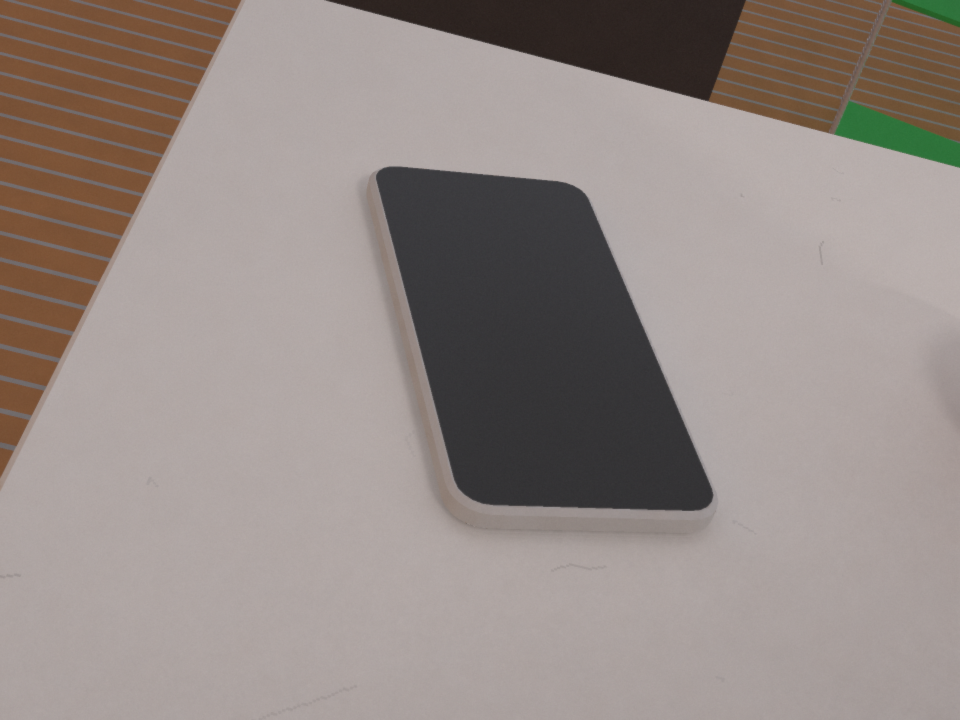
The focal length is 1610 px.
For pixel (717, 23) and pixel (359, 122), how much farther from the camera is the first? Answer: 1.646 m.
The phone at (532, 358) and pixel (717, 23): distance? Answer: 1.829 m.
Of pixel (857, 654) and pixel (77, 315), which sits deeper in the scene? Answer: Pixel (77, 315).
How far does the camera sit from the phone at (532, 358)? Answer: 0.467 m.
